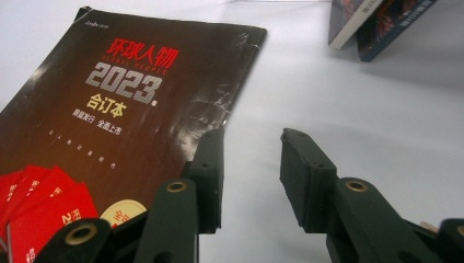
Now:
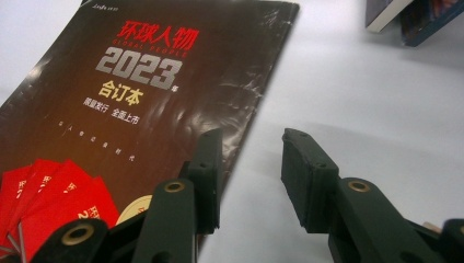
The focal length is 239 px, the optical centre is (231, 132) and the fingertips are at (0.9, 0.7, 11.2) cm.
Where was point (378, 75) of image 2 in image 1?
[339, 86]
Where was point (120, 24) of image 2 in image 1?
[110, 41]
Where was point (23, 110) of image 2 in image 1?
[18, 119]
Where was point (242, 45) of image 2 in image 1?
[214, 65]
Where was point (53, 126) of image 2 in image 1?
[44, 135]
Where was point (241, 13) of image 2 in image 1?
[215, 36]
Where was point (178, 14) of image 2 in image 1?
[162, 34]
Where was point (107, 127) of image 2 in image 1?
[93, 137]
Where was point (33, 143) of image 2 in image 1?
[24, 150]
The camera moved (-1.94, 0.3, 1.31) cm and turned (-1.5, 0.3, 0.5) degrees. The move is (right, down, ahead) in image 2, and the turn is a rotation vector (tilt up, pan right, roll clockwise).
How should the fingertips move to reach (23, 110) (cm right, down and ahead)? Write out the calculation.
In image 1: (18, 119)
Lens distortion: small
Without the rotation = (18, 119) rotated by (1.5, -0.3, -0.5) degrees = (15, 115)
Disparity in x = 15 - 23 = -8 px, too small to triangulate
Estimated depth ≈ 20.0 cm
Right of the camera ≈ -17.7 cm
Down from the camera ≈ -1.9 cm
From the fingertips = (right, down, depth) - fingertips = (-17.7, -1.9, 20.0) - (0.9, 0.7, 11.2) = (-18.6, -2.6, 8.8) cm
If I closed now, would that point be between the fingertips? no
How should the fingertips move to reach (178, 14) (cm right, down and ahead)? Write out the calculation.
In image 1: (162, 34)
Lens distortion: small
Without the rotation = (162, 34) rotated by (1.5, -0.3, -0.5) degrees = (159, 27)
Disparity in x = 159 - 178 = -19 px
Pixels from centre = 159 - 231 = -72 px
Depth = (focal length · move right - pixels from centre · move ahead) / disparity = (239 · (-1.94) - (-72) · 1.31) / (-19) = (-463.66 - (-94.32)) / (-19) = -369.34 / (-19) = 19.4 cm
Right of the camera = (x - centre x) · depth / focal length = (178 - 231) · 19.4 / 239 = -4.3 cm
Down from the camera = (y - centre y) · depth / focal length = (14 - 132) · 19.4 / 239 = -9.6 cm
From the fingertips = (right, down, depth) - fingertips = (-4.3, -9.6, 19.4) - (0.9, 0.7, 11.2) = (-5.2, -10.3, 8.2) cm
If I closed now, would that point be between the fingertips? no
